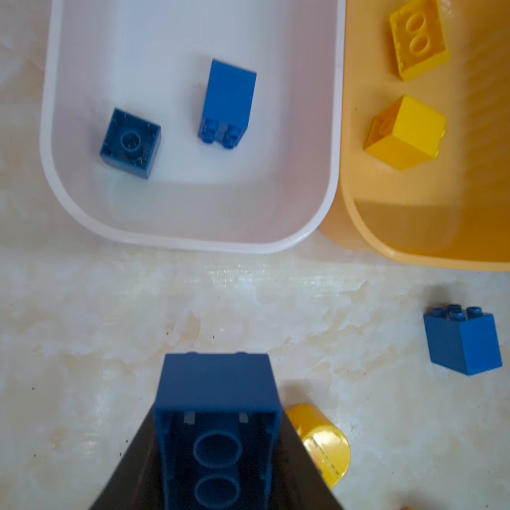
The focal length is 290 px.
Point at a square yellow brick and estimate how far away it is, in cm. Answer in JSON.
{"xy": [406, 133], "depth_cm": 21.0}
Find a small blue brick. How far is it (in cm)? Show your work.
Location: (132, 137)
Edge pixels: (122, 170), (139, 118)
Size in the image = √((139 − 122)² + (170 − 118)²) = 55 px
True size ≈ 3.5 cm
Distance from the camera = focal length × true size / size in the image = 290 × 3.5 / 55 = 18.5 cm
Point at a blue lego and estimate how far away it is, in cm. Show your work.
Location: (217, 406)
Edge pixels: (156, 431), (278, 431)
Size in the image = 278 − 156 = 122 px
True size ≈ 3.1 cm
Distance from the camera = focal length × true size / size in the image = 290 × 3.1 / 122 = 7.4 cm
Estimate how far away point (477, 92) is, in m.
0.245
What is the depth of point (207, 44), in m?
0.225
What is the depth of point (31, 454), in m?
0.195
